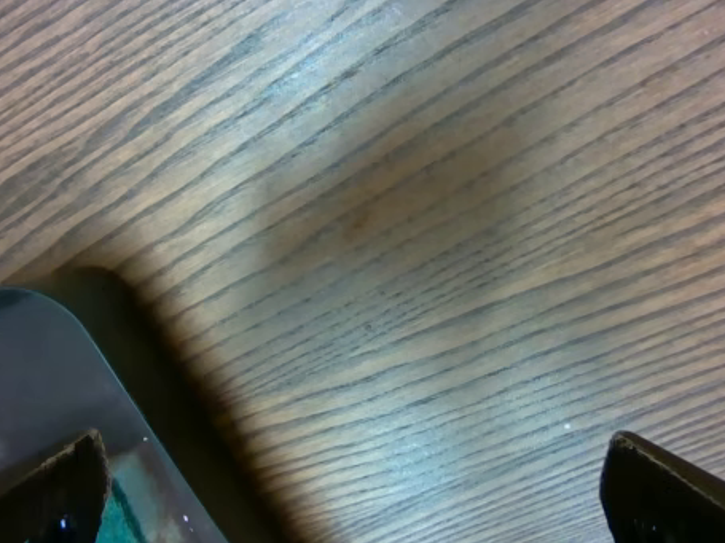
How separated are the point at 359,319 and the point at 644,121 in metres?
0.12

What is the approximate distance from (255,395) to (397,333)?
6.5 cm

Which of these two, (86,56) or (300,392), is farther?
(300,392)

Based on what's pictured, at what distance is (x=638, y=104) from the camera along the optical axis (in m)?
0.17

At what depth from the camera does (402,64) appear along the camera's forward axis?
0.17 meters

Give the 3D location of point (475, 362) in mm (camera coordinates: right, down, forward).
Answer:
(44, 36, 204)

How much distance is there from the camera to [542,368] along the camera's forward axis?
20.3 centimetres

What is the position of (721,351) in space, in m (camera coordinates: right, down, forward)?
(0.136, 0.030, 0.198)

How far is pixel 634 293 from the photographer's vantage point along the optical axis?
192 millimetres

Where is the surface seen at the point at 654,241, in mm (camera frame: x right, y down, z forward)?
(104, -11, 186)

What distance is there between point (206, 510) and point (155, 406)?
4.4 centimetres

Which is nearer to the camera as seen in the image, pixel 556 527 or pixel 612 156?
pixel 612 156

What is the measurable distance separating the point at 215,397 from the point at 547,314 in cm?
13.6

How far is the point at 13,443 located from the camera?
0.724ft

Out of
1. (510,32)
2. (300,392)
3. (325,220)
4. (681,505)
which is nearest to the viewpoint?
(681,505)

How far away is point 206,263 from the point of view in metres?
0.20

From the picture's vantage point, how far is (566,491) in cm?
22.1

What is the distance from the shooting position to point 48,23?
17.0 centimetres

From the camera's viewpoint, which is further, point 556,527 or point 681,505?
point 556,527

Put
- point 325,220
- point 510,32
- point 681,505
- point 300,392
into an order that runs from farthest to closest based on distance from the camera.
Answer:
point 300,392 > point 325,220 > point 510,32 > point 681,505

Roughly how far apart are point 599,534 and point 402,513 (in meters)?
0.09

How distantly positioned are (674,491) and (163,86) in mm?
179

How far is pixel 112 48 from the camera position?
0.565 ft
